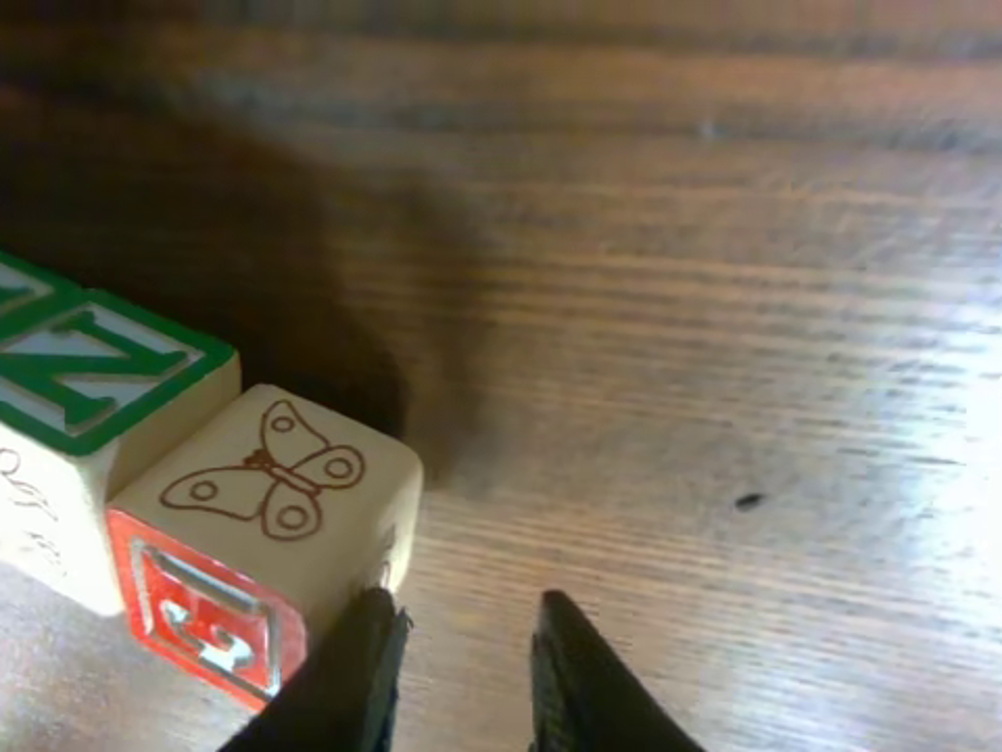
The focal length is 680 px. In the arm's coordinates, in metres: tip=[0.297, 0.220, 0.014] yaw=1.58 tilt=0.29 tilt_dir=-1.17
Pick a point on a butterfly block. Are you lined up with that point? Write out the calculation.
Butterfly block: pixel (276, 485)
Going straight down, the gripper lands at: (496, 513)
Gap right in the image ≈ -0.024 m
Gap up in the image ≈ 0.020 m
Image right, in the arm's axes = (cos(yaw), sin(yaw)) = (cos(1.58), sin(1.58)) = (-0.009, 1.000)
Image up, in the arm's axes = (-sin(yaw), cos(yaw)) = (-1.000, -0.009)
Move = gap right × image right + gap up × image up = -0.024 × (-0.009, 1.000) + 0.020 × (-1.000, -0.009) = (-0.020, -0.024) m
Goal = tip + move = (0.297, 0.220) + (-0.020, -0.024) = (0.277, 0.196) m
Length of the move = √((-0.020)² + (-0.024)²) = 0.031 m
Lined up (within 0.02 m)? 0.031 ≥ 0.02, so no
